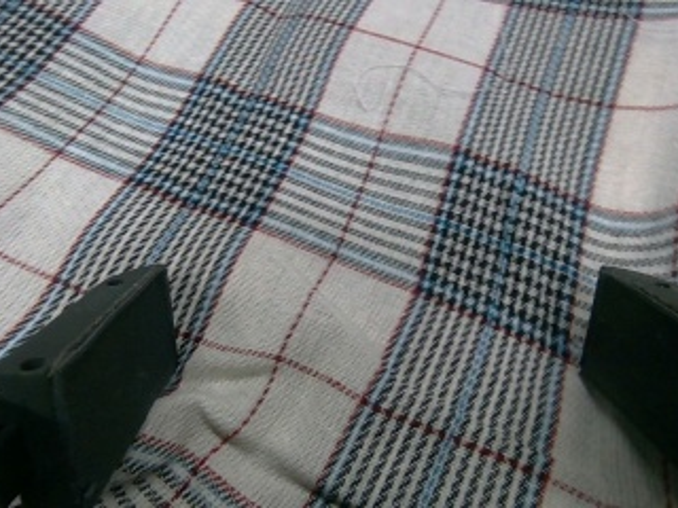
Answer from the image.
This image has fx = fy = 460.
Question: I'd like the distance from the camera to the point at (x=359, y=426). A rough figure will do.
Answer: The point at (x=359, y=426) sits about 10 centimetres away.

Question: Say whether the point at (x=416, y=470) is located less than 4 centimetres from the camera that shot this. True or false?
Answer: false

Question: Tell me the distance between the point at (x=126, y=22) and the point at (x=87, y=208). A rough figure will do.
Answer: Estimated: 8 centimetres.

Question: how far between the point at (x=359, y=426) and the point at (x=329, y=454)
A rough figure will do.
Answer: Approximately 2 centimetres.

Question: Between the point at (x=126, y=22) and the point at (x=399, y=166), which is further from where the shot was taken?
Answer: The point at (x=126, y=22) is further.

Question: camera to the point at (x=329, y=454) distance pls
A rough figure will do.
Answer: Somewhere near 9 centimetres.

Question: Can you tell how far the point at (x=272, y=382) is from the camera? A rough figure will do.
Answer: The depth is 10 centimetres.

